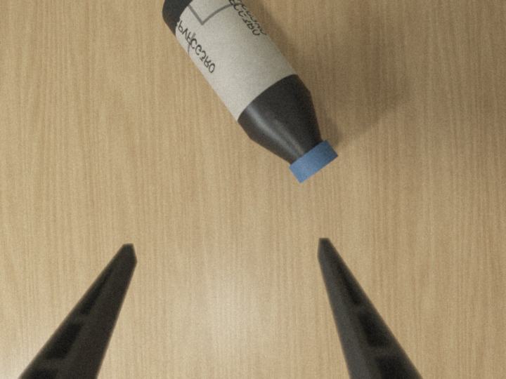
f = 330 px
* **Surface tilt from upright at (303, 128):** 63 deg
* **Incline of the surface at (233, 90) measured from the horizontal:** 39 deg
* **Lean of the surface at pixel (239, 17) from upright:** 57 deg
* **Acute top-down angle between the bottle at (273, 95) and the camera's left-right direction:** 54 deg
